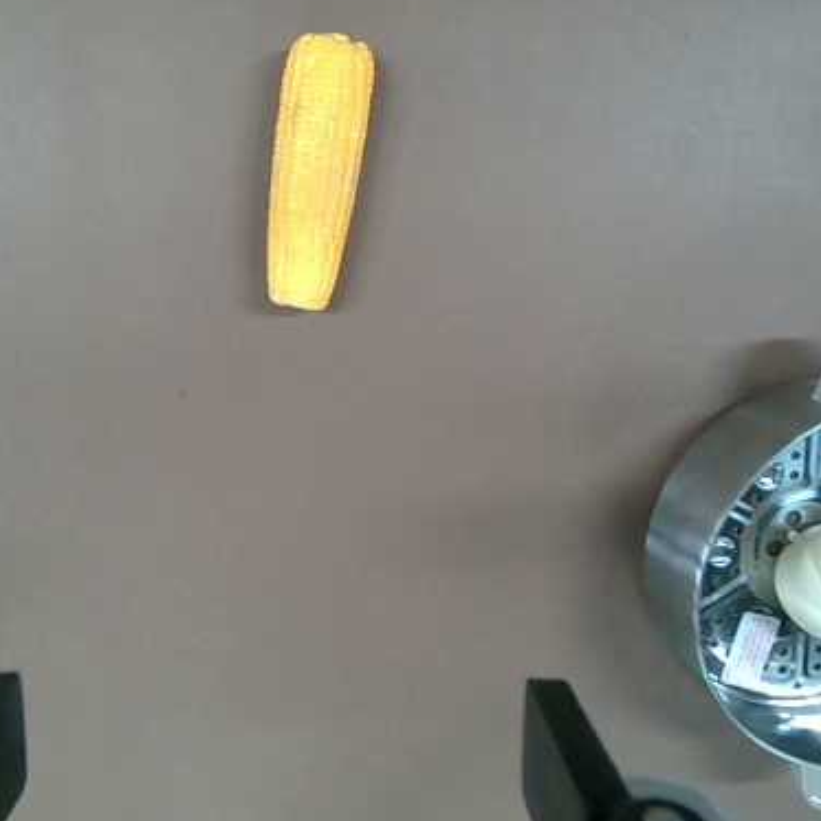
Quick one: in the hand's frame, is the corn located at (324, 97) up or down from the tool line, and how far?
It's 18.3 cm up in the gripper's frame.
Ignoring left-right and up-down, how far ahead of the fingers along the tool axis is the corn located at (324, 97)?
Looks like 32.8 cm.
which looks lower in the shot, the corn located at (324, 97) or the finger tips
In the shot, the finger tips appear lower than the corn located at (324, 97).
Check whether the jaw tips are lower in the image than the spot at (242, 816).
No.
